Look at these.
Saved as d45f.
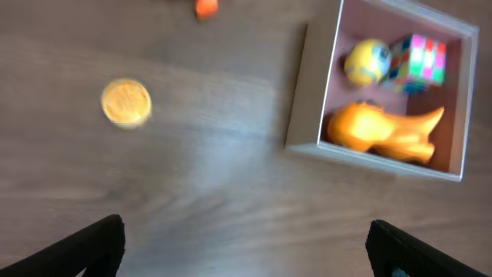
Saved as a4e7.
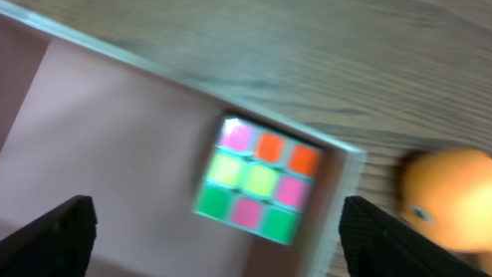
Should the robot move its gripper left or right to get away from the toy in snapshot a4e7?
Left.
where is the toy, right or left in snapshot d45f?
Right.
